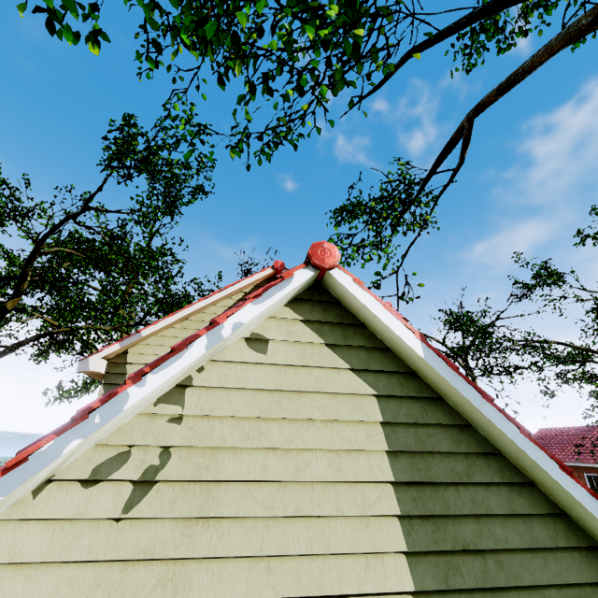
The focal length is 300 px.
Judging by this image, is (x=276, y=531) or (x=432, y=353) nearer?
(x=276, y=531)

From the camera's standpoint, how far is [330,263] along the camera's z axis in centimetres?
318

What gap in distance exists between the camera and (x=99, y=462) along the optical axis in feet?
7.90

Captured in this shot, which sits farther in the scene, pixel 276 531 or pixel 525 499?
pixel 525 499

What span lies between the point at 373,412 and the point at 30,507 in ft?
9.35

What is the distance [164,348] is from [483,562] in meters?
7.24

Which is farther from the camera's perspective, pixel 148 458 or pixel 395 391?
pixel 395 391

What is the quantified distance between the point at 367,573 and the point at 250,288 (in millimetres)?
7177

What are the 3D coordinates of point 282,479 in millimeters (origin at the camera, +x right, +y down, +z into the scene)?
(-140, 1550, 2562)

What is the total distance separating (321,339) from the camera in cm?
317

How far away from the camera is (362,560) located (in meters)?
2.43

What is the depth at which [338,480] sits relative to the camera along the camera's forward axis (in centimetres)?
263

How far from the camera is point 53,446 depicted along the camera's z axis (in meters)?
2.16

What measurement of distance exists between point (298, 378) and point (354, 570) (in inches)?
61.3

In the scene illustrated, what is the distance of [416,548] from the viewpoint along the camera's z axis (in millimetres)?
2514

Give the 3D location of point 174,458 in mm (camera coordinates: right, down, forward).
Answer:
(-1045, 1335, 2506)

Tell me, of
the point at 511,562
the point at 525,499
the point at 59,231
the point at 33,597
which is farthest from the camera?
the point at 59,231

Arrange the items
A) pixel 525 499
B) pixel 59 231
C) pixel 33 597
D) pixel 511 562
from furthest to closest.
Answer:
pixel 59 231 → pixel 525 499 → pixel 511 562 → pixel 33 597

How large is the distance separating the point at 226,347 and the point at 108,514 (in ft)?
5.04

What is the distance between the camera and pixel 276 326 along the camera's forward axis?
124 inches

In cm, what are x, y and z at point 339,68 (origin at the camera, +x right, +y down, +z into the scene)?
(85, -480, 623)

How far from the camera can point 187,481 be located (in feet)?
8.06

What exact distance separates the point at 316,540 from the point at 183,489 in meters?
1.15
